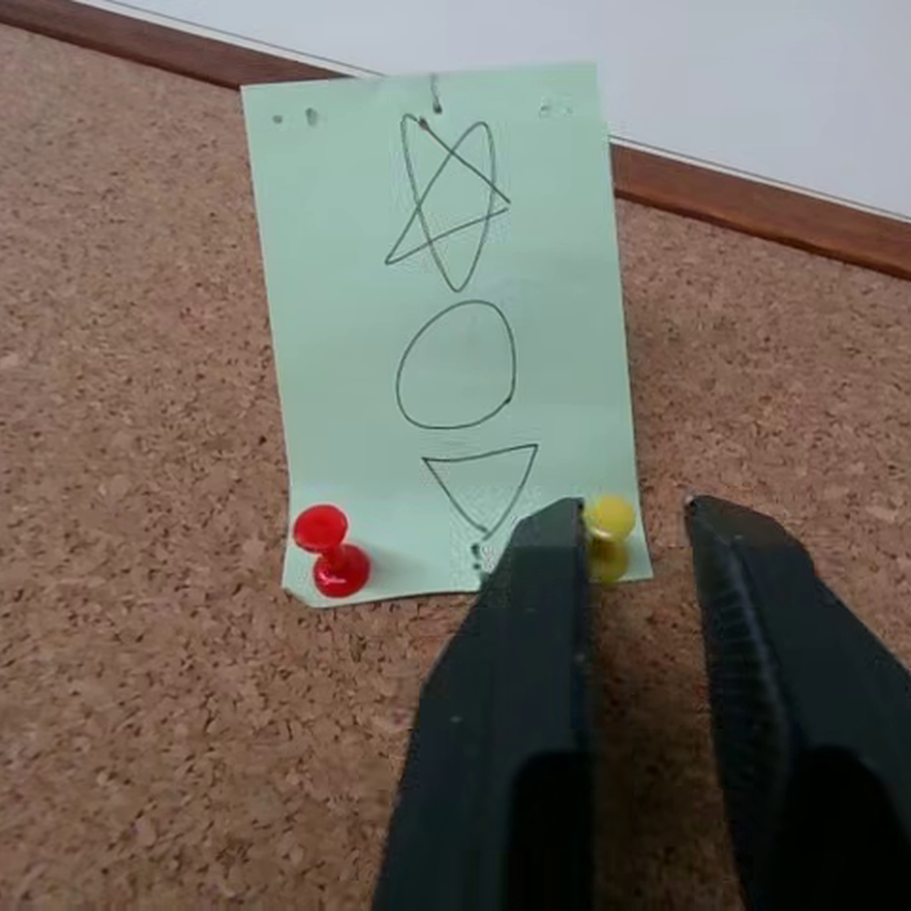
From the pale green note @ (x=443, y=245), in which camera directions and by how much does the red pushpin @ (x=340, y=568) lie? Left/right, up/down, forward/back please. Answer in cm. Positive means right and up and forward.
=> (-1.2, -4.5, -1.0)
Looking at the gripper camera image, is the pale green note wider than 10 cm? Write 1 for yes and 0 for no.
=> 0
